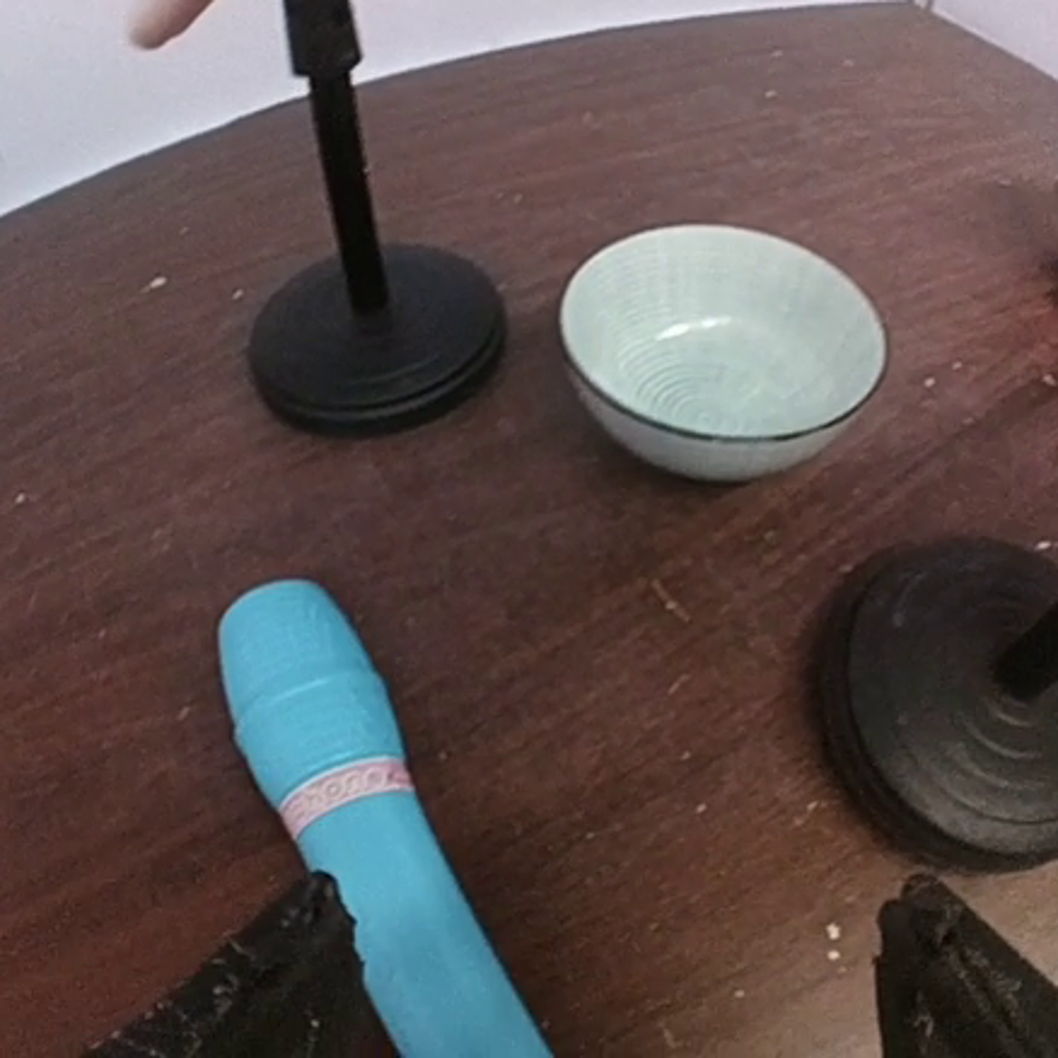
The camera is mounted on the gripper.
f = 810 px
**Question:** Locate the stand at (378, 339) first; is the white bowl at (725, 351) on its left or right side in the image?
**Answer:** right

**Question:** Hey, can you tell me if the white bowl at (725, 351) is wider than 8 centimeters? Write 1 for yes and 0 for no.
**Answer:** 1

